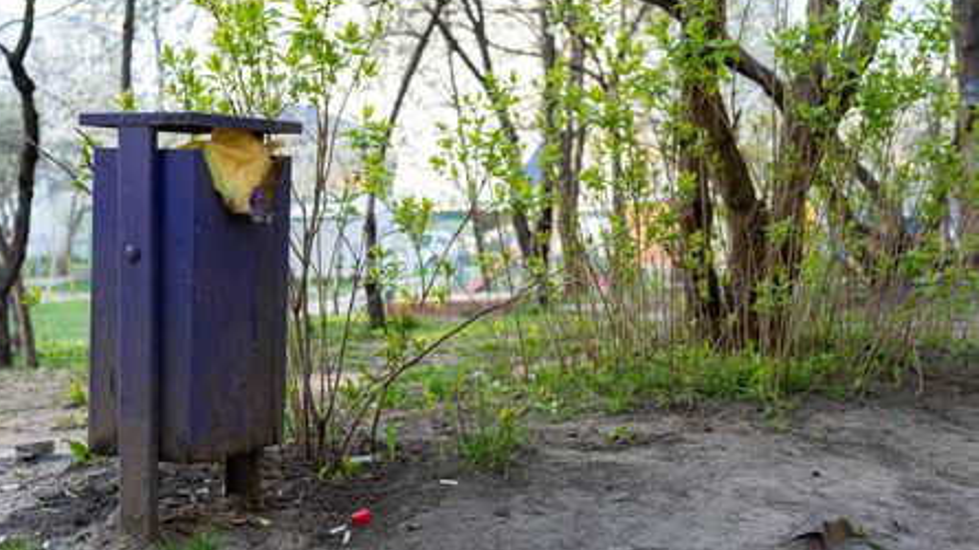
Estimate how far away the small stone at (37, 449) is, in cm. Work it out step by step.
Opposite edges: (15, 454), (55, 447)
Real size ~ 17.3 cm
Apparent size = sqrt((55 - 15)**2 + (454 - 447)**2) = 41 px
Focal length ~ 1350 px
Depth = focal length * real size / apparent size = 1350 * 17.3 / 41 = 569.6 cm
